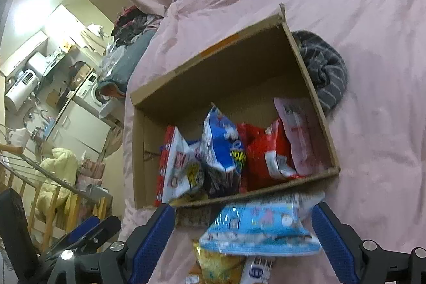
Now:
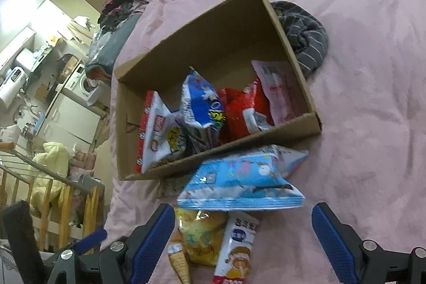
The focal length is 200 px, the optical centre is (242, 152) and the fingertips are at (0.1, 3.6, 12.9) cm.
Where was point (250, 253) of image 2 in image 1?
out of view
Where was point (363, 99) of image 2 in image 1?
[380, 141]
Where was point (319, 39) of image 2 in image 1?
[340, 74]
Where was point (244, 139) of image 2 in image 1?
[267, 189]
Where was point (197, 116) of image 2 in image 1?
[219, 157]
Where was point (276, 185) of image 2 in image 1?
[297, 234]
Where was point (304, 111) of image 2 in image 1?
[327, 162]
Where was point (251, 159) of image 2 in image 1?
[274, 208]
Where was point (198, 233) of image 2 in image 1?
[218, 271]
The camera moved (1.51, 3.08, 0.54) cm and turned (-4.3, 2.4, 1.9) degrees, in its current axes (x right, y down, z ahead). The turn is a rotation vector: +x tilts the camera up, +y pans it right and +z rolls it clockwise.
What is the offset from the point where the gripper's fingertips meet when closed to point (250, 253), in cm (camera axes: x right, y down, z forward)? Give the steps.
In image 1: out of view, so can't triangulate
Depth: about 19.3 cm
Right of the camera: about 0.8 cm
Down from the camera: about 10.8 cm
From the fingertips = (right, down, depth) - fingertips = (0.8, 10.8, 19.3) - (0.1, 3.6, 12.9) = (0.7, 7.2, 6.4) cm
Between the fingers? no
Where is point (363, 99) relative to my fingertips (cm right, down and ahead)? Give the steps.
In image 1: (380, 141)
Lens distortion: too large to triangulate
Depth: about 21.0 cm
Right of the camera: about 15.0 cm
Down from the camera: about -6.5 cm
From the fingertips = (right, down, depth) - fingertips = (15.0, -6.5, 21.0) - (0.1, 3.6, 12.9) = (14.9, -10.1, 8.1) cm
Between the fingers? no
